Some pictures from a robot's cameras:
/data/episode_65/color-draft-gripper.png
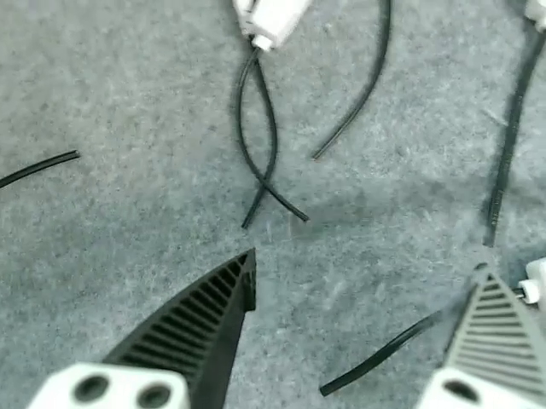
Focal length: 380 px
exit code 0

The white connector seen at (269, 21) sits 0.222 meters from the camera.
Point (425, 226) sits 0.217 meters from the camera.
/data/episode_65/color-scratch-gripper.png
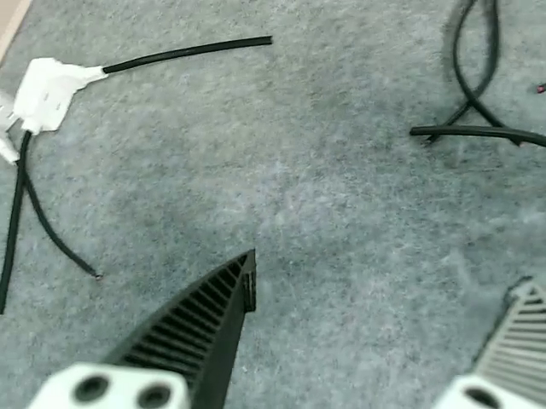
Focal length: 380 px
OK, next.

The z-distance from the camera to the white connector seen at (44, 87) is 0.276 meters.
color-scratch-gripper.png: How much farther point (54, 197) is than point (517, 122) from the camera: 0.074 meters.
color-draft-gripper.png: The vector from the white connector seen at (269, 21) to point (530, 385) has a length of 0.210 meters.
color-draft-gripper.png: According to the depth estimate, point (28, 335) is 0.252 meters from the camera.
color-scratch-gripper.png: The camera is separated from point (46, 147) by 0.288 meters.
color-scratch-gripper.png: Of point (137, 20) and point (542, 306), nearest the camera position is point (542, 306).
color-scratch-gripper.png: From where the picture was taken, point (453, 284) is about 0.175 meters away.
